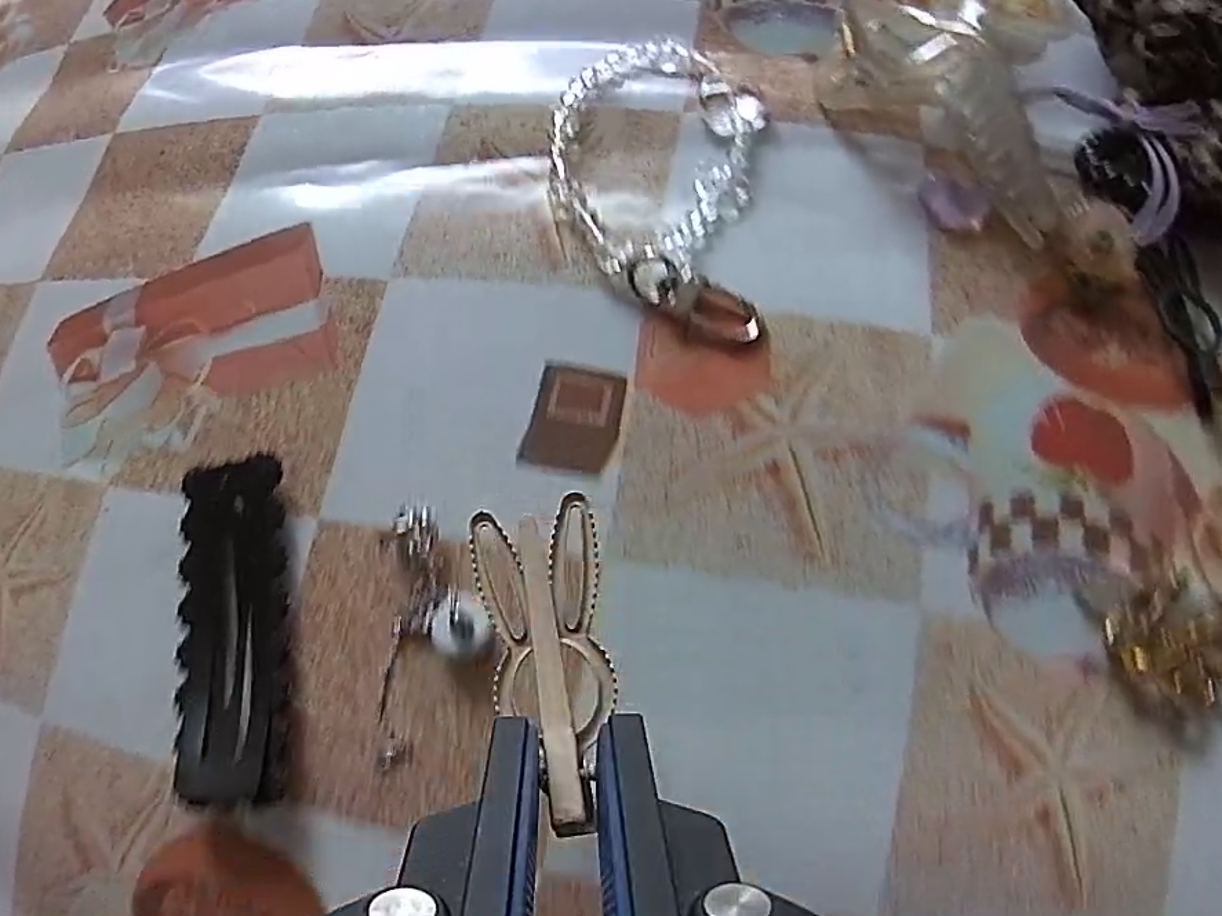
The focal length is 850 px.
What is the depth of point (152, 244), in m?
0.23
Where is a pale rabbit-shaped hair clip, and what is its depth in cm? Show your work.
Pixel: (539, 582)
Endpoints: (531, 518), (576, 833)
Apparent span = sqrt((576 - 531)**2 + (833 - 518)**2) = 318 px
True span ~ 5.1 cm
Distance = focal length * true span / apparent span = 850 * 5.1 / 318 = 13.6 cm
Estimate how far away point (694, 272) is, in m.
0.19
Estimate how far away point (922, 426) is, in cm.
17.2
